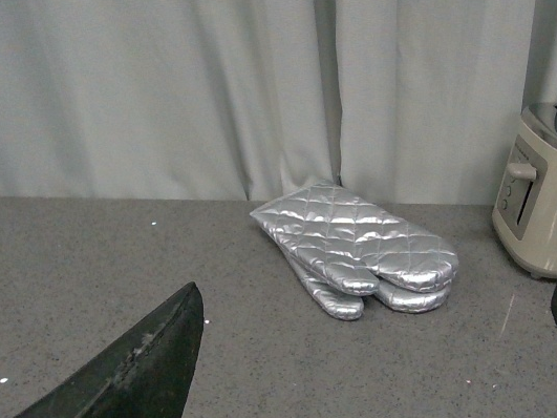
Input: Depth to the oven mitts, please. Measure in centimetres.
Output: ~54.5 centimeters.
